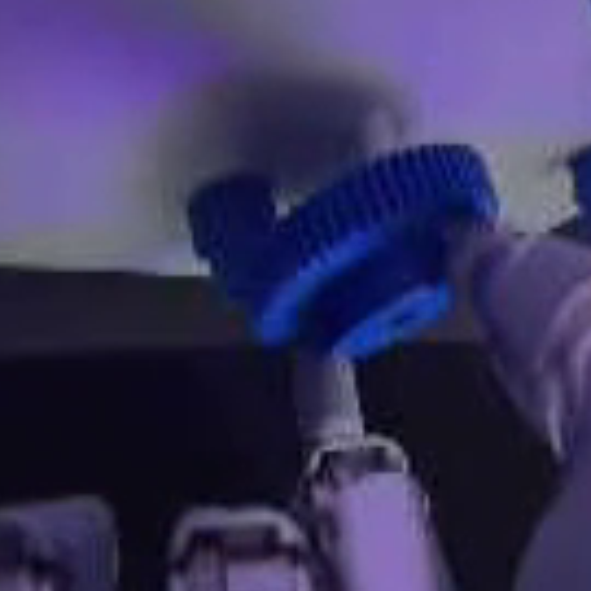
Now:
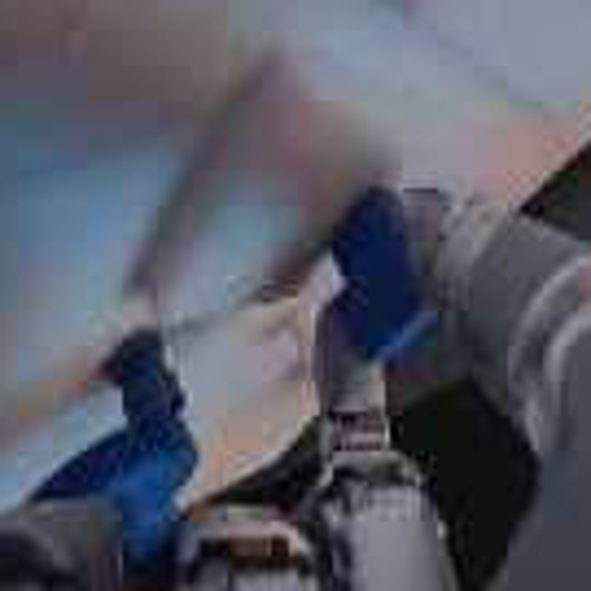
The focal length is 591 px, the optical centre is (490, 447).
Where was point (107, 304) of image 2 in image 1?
out of view
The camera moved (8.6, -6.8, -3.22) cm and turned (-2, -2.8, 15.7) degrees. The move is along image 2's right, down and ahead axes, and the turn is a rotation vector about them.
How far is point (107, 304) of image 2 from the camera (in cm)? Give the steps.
Match in image 1: out of view, so can't triangulate
Depth ≈ 9.8 cm
